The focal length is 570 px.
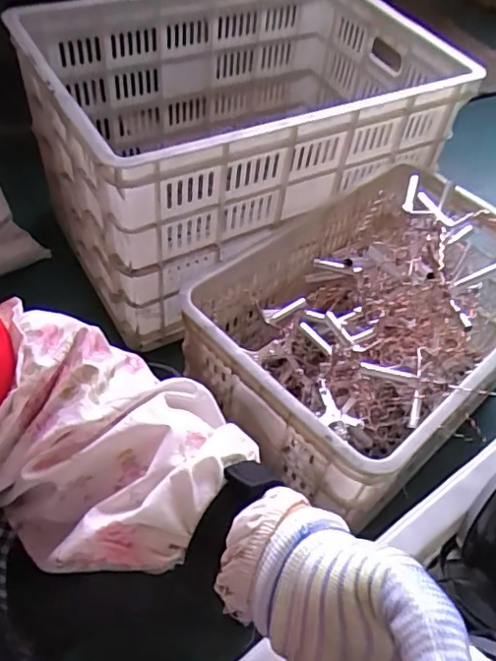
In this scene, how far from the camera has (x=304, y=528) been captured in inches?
10.90

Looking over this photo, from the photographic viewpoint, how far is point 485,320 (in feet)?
3.281

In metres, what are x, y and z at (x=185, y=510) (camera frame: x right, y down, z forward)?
(-0.032, 0.093, 0.298)

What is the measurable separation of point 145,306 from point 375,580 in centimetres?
73.7

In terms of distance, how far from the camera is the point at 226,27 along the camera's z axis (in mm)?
1046

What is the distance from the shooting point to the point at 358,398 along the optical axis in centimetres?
76.3

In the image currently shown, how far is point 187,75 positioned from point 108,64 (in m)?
0.156

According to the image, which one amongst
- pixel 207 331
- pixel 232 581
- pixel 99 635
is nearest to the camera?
pixel 232 581

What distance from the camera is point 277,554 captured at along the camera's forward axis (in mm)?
277

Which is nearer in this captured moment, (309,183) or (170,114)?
(309,183)

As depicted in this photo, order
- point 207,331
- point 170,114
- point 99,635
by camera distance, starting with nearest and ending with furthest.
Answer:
point 99,635 → point 207,331 → point 170,114

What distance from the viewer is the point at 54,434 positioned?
1.047ft

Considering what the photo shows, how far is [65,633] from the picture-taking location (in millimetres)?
534

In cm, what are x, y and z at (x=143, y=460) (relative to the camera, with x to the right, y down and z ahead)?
(-5.8, 7.2, 31.8)

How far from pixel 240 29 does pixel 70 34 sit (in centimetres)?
32.1

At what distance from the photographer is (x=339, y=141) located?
86.2 cm

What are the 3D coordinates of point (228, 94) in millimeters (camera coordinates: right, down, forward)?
(-40, -498, 1203)

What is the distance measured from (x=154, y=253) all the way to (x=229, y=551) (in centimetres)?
60.3

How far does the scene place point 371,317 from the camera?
2.847ft

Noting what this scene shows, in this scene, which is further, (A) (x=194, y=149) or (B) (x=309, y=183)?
(B) (x=309, y=183)

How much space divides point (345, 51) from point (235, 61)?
0.221 m

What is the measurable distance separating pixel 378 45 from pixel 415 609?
1.167 meters

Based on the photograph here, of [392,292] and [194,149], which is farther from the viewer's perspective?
[392,292]
